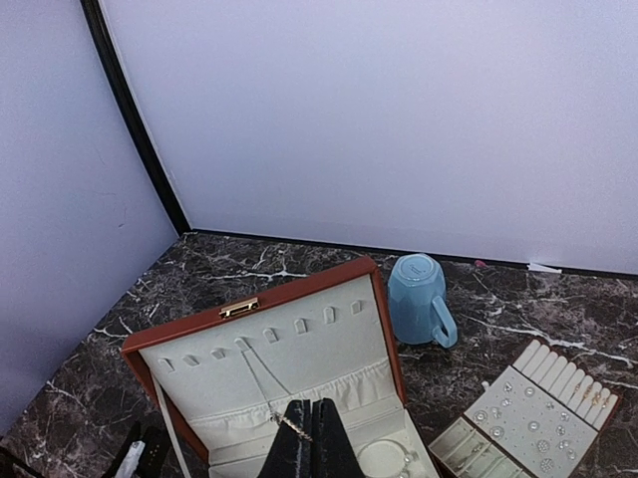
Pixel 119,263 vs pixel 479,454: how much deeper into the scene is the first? About 46.1 cm
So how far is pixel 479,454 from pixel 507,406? About 6.7 cm
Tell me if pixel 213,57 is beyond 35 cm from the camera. Yes
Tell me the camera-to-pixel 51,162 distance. About 56.0 cm
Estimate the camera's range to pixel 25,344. About 51.9 cm
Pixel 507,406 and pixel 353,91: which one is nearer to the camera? Pixel 507,406
